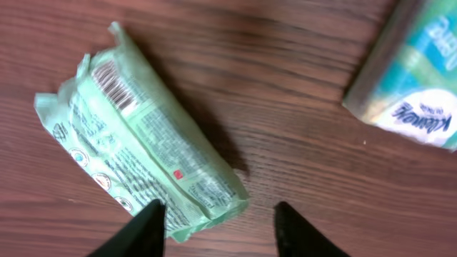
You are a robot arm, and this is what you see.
Q1. Do we move right or left to line up with the green packet at x=115, y=117?
Options: left | right
A1. left

Q2. how much sideways and how much vertical for the gripper to target the barcode
Options: 6 centimeters to the right and 5 centimeters down | 6 centimeters to the left and 5 centimeters up | 6 centimeters to the right and 5 centimeters up | 6 centimeters to the left and 5 centimeters down
A2. 6 centimeters to the left and 5 centimeters up

Q3. How far should I advance the hand so its fingertips are level with the green packet at x=115, y=117?
Options: 2 centimeters | 4 centimeters
A3. 4 centimeters

Q4. Where along the depth axis is the barcode, counting from the camera?
Options: 23 centimeters | 11 centimeters
A4. 11 centimeters

